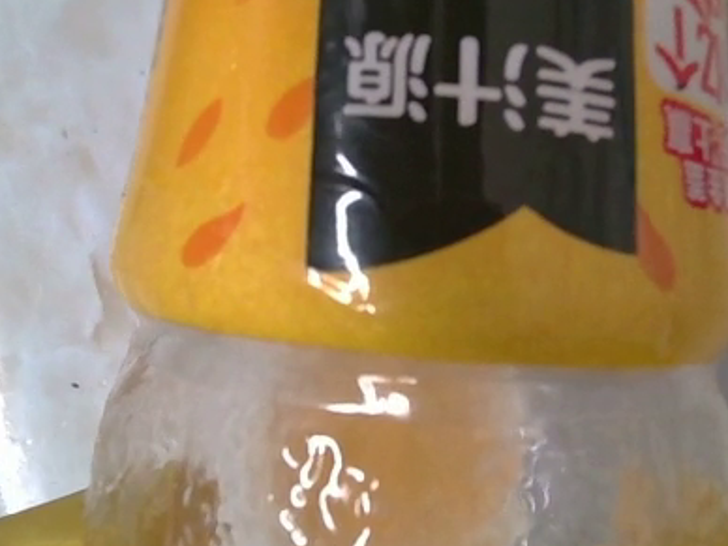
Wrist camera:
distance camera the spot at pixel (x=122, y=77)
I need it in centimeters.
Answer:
22.5 cm
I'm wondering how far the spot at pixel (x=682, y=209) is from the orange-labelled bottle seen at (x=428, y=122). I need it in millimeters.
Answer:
27 mm
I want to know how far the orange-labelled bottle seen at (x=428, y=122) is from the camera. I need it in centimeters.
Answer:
6.2 cm
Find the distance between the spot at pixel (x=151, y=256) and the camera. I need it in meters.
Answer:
0.070 m
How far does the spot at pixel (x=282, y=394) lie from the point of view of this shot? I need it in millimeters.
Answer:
63 mm
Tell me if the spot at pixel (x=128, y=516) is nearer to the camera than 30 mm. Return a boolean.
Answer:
false
